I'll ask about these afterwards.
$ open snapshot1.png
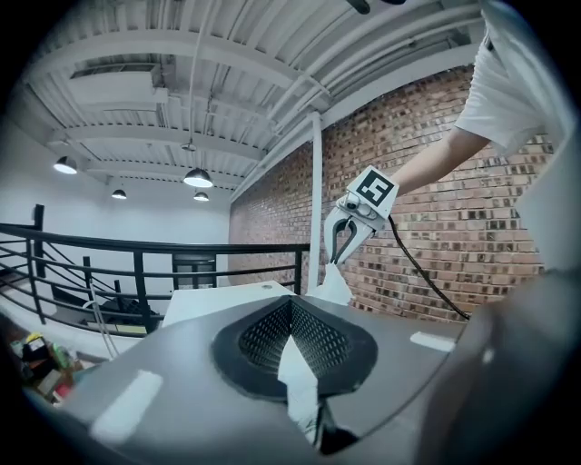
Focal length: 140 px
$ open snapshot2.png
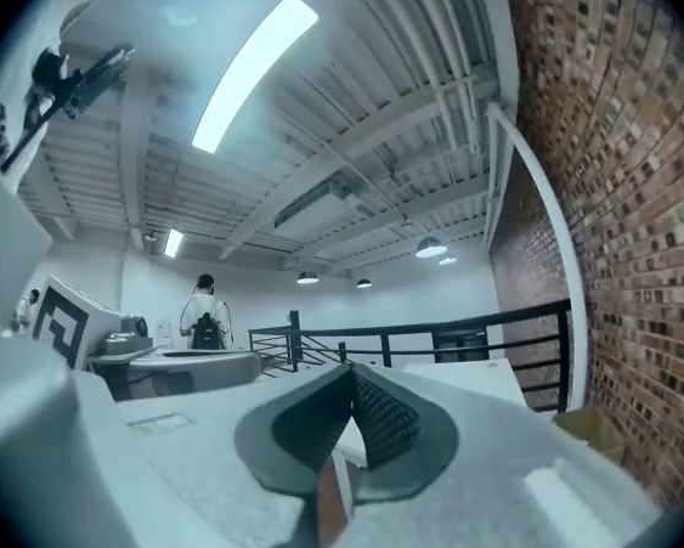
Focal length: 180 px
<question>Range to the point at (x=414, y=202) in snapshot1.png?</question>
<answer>0.73 meters</answer>
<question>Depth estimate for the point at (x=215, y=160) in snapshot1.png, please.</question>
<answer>3.40 meters</answer>
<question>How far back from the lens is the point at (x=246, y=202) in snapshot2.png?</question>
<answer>2.75 meters</answer>
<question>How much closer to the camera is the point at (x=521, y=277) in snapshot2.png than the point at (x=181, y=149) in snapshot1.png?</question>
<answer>0.57 meters</answer>
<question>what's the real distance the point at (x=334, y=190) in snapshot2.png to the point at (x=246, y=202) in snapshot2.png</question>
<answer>1.53 meters</answer>
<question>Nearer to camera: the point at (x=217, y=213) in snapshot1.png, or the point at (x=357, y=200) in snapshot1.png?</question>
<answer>The point at (x=357, y=200) in snapshot1.png</answer>
